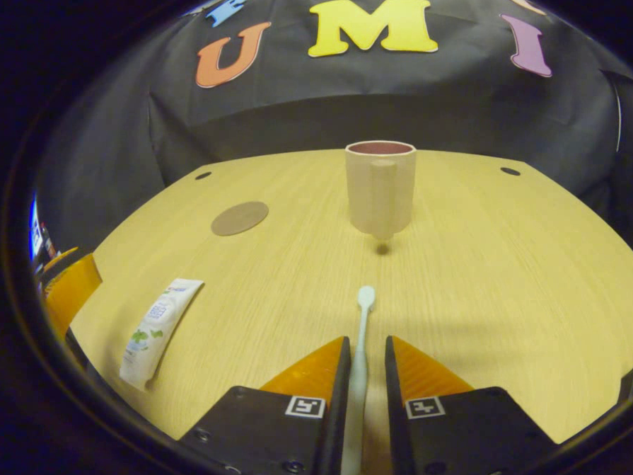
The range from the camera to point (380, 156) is 0.18 meters.
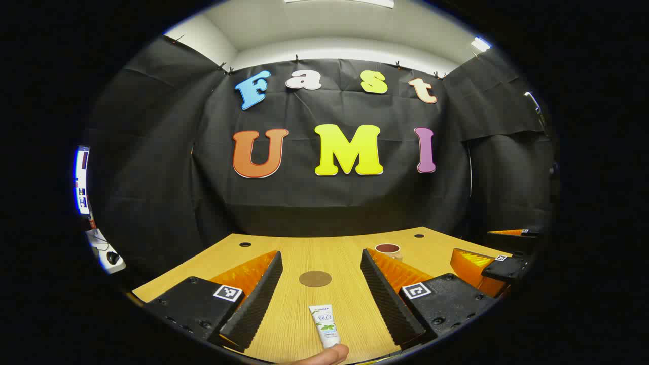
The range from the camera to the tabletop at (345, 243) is 0.64 meters.
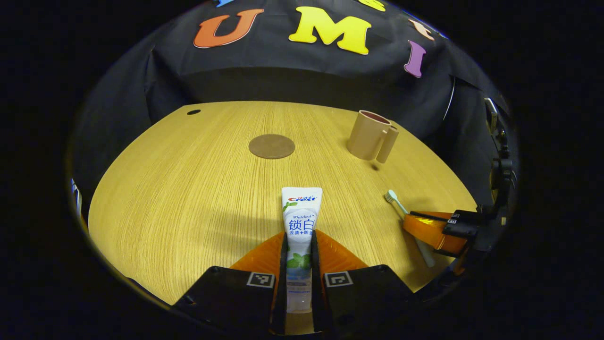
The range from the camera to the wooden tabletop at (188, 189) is 0.18 meters.
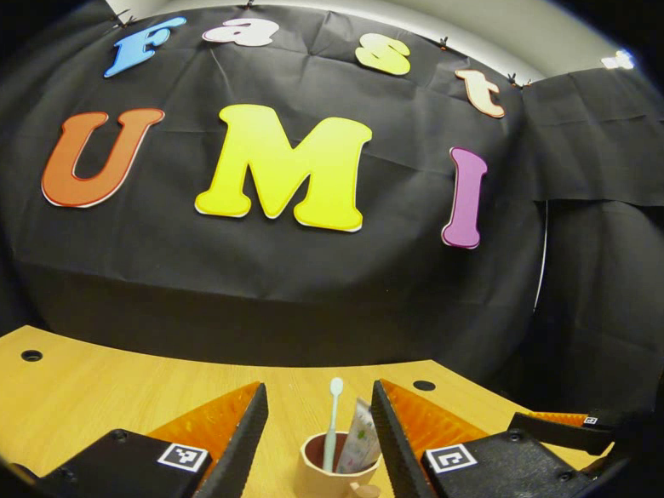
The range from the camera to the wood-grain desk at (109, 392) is 0.24 meters.
